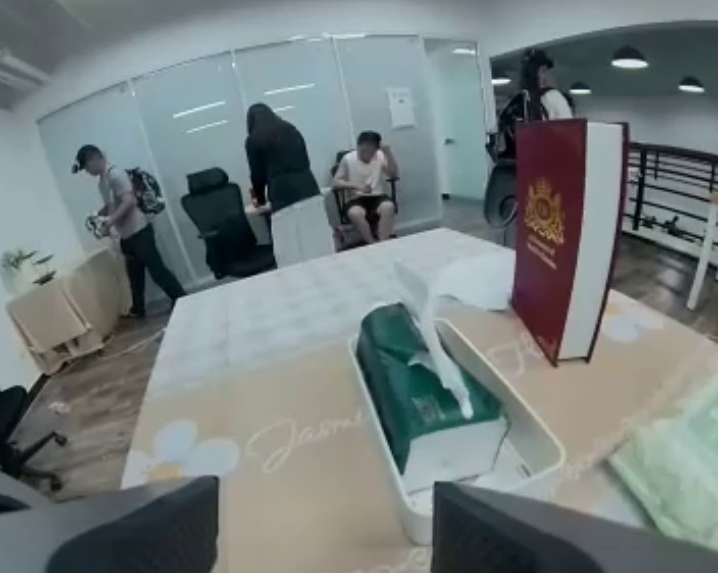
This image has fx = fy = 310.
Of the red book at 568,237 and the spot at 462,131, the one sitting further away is the spot at 462,131.
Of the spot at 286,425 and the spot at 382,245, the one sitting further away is the spot at 382,245.
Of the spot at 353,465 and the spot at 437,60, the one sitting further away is the spot at 437,60.
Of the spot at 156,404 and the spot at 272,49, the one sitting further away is the spot at 272,49.
